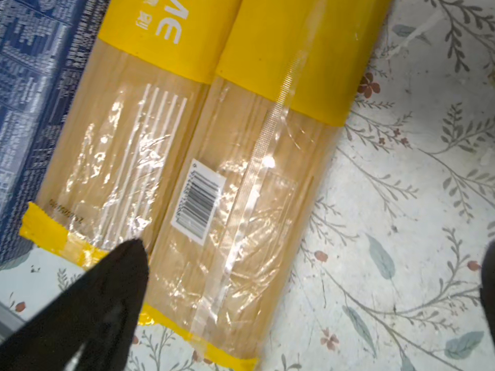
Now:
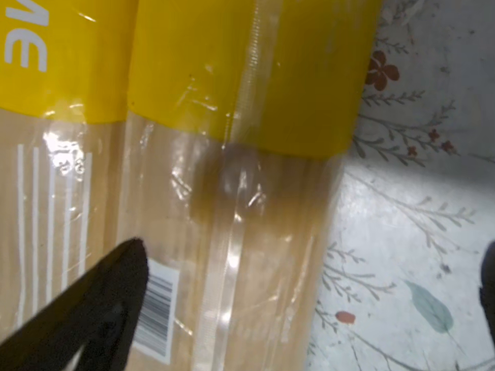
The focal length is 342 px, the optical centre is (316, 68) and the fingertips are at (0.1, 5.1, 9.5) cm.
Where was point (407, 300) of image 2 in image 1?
[366, 249]
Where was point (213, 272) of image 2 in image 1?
[246, 183]
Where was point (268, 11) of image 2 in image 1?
[309, 32]
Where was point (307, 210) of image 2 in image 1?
[311, 155]
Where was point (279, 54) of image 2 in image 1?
[311, 56]
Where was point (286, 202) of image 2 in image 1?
[300, 145]
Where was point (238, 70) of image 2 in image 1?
[287, 61]
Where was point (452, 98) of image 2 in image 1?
[410, 110]
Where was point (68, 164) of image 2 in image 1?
[172, 103]
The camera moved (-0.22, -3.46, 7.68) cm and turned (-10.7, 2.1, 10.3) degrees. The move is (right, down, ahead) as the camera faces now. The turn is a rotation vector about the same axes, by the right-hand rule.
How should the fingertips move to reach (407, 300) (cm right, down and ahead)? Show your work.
Match in image 1: (366, 249)
Lens distortion: small
Without the rotation = (366, 249) rotated by (10.7, -2.1, -10.3) degrees = (374, 164)
Disparity in y = 164 - 300 = -136 px
Pixels from centre = 164 - 68 = 96 px
Depth = (focal length * move down - pixels from centre * move ahead) / disparity = (342 * (-3.46) - 96 * 7.68) / (-136) = (-1183.32 - 737.28) / (-136) = -1920.6 / (-136) = 14.1 cm
Right of the camera: about 3.8 cm
Down from the camera: about 9.0 cm
From the fingertips = (right, down, depth) - fingertips = (3.8, 9.0, 14.1) - (0.1, 5.1, 9.5) = (3.7, 3.9, 4.6) cm
Between the fingers? no
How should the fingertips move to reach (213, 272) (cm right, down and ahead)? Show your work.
Match in image 1: (246, 183)
Lens distortion: small
Without the rotation = (246, 183) rotated by (10.7, -2.1, -10.3) degrees = (252, 127)
Disparity in y = 127 - 272 = -145 px
Pixels from centre = 127 - 68 = 59 px
Depth = (focal length * move down - pixels from centre * move ahead) / disparity = (342 * (-3.46) - 59 * 7.68) / (-145) = (-1183.32 - 453.12) / (-145) = -1636.44 / (-145) = 11.3 cm
Right of the camera: about -3.4 cm
Down from the camera: about 6.3 cm
From the fingertips = (right, down, depth) - fingertips = (-3.4, 6.3, 11.3) - (0.1, 5.1, 9.5) = (-3.5, 1.2, 1.8) cm
Between the fingers? no
